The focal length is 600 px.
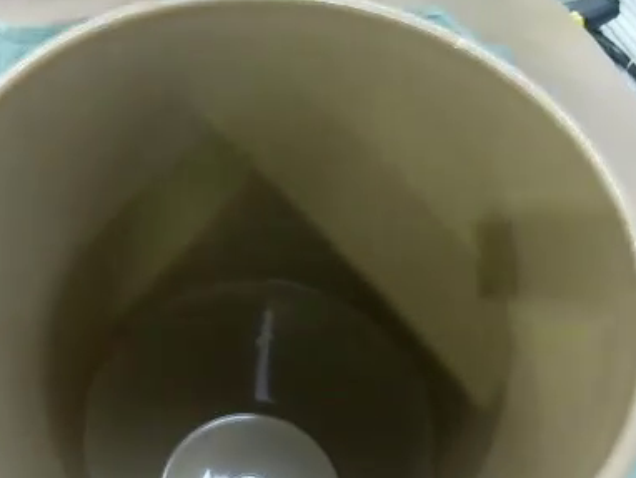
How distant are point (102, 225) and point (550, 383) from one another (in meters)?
0.09

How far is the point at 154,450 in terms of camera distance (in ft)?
0.52

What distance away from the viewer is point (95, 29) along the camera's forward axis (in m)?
0.10

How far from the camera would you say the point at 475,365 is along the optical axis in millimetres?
129

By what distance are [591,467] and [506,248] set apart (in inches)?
2.13

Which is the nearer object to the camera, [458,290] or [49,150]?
[49,150]

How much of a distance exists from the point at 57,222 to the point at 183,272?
0.141ft

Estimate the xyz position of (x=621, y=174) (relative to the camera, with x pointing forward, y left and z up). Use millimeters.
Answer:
(334, -184, 40)

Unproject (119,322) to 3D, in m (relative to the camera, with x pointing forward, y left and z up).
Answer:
(0.144, 0.050, -0.021)

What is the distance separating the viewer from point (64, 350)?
0.409 feet

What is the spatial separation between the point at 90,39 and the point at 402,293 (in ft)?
0.30

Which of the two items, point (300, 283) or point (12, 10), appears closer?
point (300, 283)

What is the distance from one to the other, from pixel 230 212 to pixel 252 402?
0.06m

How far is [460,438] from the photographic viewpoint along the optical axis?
133 millimetres

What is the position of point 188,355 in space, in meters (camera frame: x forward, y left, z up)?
(0.160, 0.035, -0.032)

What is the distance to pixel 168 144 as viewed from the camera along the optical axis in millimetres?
122

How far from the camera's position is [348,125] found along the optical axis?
0.405 feet

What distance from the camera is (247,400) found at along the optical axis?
0.17m

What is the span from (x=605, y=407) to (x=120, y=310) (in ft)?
0.36

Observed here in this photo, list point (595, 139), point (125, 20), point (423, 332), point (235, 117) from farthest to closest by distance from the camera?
point (595, 139)
point (423, 332)
point (235, 117)
point (125, 20)

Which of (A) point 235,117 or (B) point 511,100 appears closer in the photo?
(B) point 511,100

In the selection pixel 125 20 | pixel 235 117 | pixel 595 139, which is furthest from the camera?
pixel 595 139

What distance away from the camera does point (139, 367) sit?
15.3cm
